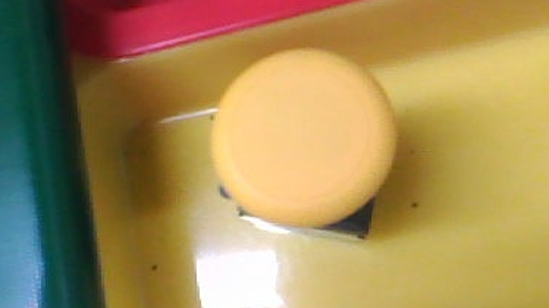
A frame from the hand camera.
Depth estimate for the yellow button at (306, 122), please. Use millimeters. Roughly 153 mm.
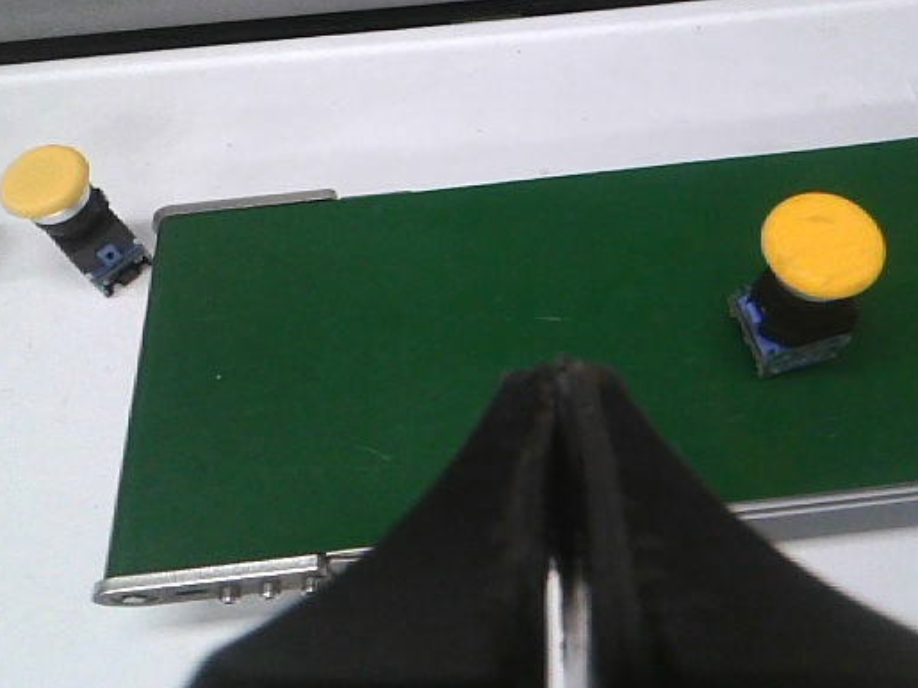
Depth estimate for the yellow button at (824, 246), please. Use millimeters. Roughly 289 mm.
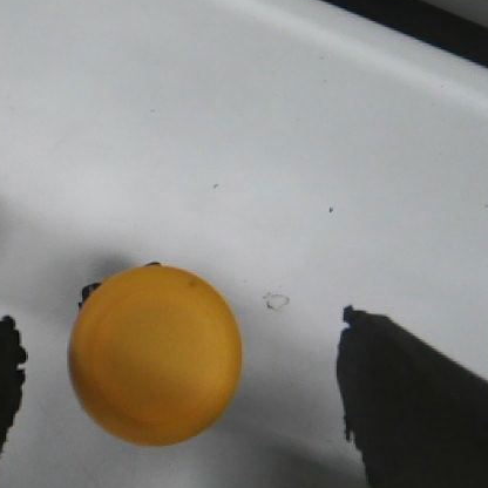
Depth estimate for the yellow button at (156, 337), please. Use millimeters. Roughly 127 mm.
